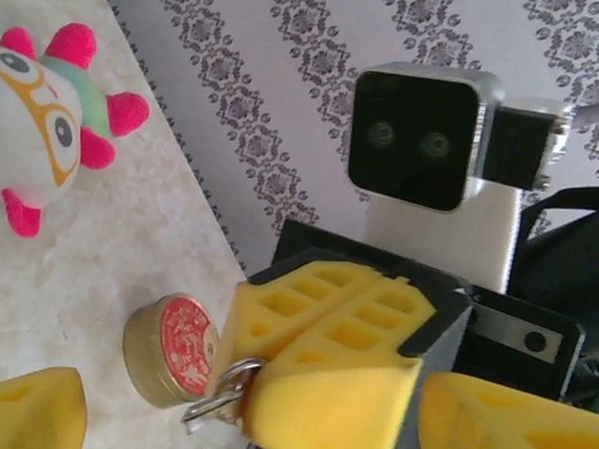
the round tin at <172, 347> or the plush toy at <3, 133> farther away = round tin
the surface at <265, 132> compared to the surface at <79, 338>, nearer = surface at <79, 338>
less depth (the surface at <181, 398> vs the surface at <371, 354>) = surface at <371, 354>
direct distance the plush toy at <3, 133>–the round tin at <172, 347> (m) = 0.227
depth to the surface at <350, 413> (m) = 0.116
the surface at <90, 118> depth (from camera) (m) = 0.429
